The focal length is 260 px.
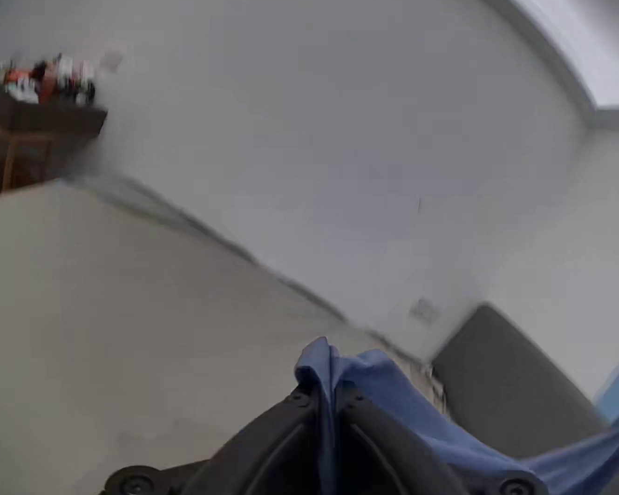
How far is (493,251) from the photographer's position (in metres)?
1.166

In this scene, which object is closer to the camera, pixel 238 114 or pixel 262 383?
pixel 262 383

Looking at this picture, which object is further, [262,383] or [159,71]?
[159,71]

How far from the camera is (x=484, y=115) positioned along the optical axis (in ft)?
3.296

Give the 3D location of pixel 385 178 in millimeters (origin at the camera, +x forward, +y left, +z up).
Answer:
(1116, -332, 311)

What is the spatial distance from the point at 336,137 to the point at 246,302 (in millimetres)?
771

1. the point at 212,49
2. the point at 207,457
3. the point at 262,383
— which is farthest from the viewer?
the point at 212,49

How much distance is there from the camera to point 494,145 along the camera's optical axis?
1037 millimetres

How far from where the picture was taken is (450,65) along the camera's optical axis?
3.126ft

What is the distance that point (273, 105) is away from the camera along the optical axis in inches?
41.53

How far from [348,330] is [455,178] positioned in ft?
2.892

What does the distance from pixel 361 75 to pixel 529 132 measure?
0.938 m

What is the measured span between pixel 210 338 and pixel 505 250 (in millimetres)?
1424

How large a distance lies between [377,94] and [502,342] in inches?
49.88

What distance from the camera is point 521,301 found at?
3.760 ft

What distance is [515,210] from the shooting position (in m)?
1.106

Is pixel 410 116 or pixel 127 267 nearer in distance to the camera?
pixel 127 267

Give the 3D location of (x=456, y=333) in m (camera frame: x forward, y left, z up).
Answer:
(1.289, -0.827, -0.476)

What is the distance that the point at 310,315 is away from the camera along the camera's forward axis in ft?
3.639

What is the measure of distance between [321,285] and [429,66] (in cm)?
117.4

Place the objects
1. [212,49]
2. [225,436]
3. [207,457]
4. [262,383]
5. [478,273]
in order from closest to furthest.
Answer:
1. [207,457]
2. [225,436]
3. [262,383]
4. [212,49]
5. [478,273]

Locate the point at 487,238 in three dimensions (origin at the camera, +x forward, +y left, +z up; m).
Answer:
(1.153, -0.907, 0.064)

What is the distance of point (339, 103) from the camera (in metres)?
1.041
